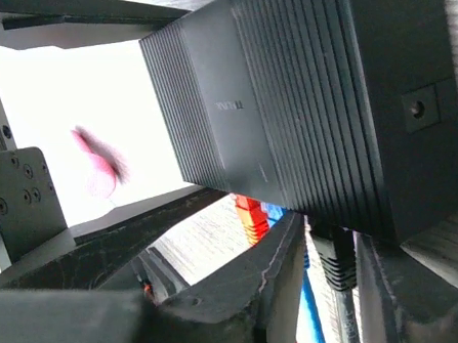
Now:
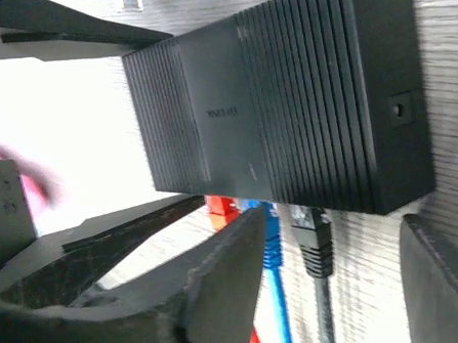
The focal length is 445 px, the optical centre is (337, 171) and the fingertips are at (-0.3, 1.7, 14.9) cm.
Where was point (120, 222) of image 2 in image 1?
[136, 213]
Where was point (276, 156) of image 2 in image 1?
[282, 158]
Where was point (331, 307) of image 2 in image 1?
[355, 321]
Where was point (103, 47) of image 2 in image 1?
[119, 29]
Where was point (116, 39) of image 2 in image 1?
[128, 19]
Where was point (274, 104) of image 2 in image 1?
[274, 99]
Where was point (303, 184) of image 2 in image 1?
[311, 193]
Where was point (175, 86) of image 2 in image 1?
[187, 73]
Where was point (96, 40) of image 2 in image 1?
[106, 21]
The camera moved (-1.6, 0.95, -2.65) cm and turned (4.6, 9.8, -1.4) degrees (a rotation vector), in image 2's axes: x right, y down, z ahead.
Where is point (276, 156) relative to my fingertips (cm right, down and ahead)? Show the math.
Same point in image 1: (282, 158)
Lens distortion: small
Corrected for the turn = (282, 158) rotated by (-4.6, -9.8, 1.4) degrees = (202, 192)
Disparity in x = 202 - 276 = -74 px
Pixels from centre = 202 - 337 = -135 px
Depth = (focal length * move right - pixels from centre * move ahead) / disparity = (445 * (-1.6) - (-135) * (-2.65)) / (-74) = (-712 - 357.75) / (-74) = -1069.75 / (-74) = 14.5 cm
Right of the camera = (x - centre x) * depth / focal length = (276 - 337) * 14.5 / 445 = -2.0 cm
Down from the camera = (y - centre y) * depth / focal length = (156 - 171) * 14.5 / 445 = -0.5 cm
From the fingertips = (right, down, depth) - fingertips = (-2.0, -0.5, 14.5) - (-0.3, 1.7, 14.9) = (-1.7, -2.2, -0.4) cm
Would the fingertips close on that exact spot? maybe
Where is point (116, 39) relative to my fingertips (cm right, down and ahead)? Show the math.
Same point in image 1: (128, 19)
Lens distortion: small
Corrected for the turn = (128, 19) rotated by (-4.6, -9.8, 1.4) degrees = (37, 38)
Disparity in x = 37 - 116 = -79 px
Pixels from centre = 37 - 337 = -300 px
Depth = (focal length * move right - pixels from centre * move ahead) / disparity = (445 * (-1.6) - (-300) * (-2.65)) / (-79) = (-712 - 795) / (-79) = -1507 / (-79) = 19.1 cm
Right of the camera ≈ -9.6 cm
Down from the camera ≈ -5.8 cm
From the fingertips = (right, down, depth) - fingertips = (-9.6, -5.8, 19.1) - (-0.3, 1.7, 14.9) = (-9.3, -7.5, 4.2) cm
Would the fingertips close on that exact spot? no
